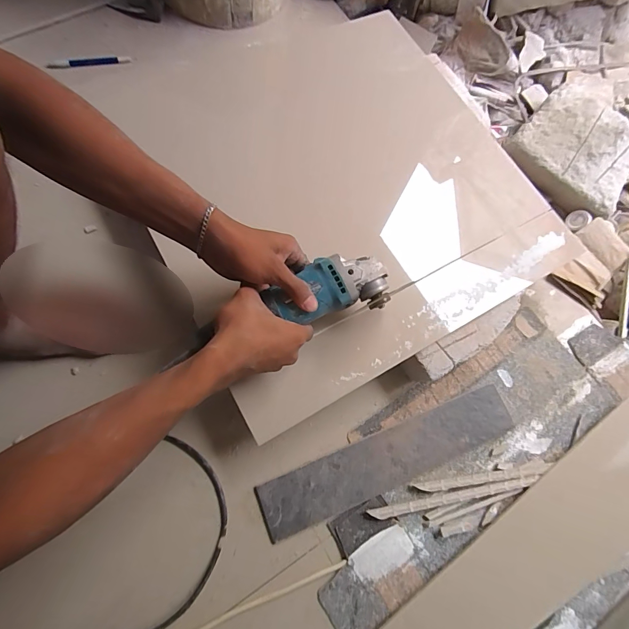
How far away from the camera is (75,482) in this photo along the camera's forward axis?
12.09 inches

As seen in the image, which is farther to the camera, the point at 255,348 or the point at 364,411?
the point at 364,411

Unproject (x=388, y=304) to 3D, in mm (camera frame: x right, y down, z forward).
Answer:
(108, -15, 548)

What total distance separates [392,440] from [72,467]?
405 mm

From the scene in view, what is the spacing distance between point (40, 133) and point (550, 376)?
754 millimetres

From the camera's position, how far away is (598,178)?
756 mm

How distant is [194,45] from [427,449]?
0.872 meters

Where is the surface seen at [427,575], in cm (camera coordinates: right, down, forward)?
(15.3, 35.2, 50.7)

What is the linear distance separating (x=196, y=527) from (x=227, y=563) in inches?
2.40

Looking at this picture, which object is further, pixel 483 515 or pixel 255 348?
pixel 483 515

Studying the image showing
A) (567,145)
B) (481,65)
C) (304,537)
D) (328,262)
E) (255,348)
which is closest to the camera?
(255,348)

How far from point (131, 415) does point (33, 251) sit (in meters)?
0.421

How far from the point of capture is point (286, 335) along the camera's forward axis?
0.421 m

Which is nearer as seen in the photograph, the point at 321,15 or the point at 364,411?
the point at 364,411

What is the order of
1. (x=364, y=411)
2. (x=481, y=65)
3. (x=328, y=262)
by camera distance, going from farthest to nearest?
(x=481, y=65), (x=364, y=411), (x=328, y=262)

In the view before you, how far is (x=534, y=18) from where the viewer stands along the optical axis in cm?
91.8

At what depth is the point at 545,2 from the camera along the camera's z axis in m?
0.879

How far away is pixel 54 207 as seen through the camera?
590 mm

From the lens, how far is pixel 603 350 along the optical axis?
2.085 feet

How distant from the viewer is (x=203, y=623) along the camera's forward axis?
0.468 metres

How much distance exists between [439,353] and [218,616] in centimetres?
44.9

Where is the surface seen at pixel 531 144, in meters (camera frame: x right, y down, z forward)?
(0.452, -0.354, 0.780)

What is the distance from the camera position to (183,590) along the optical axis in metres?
0.471
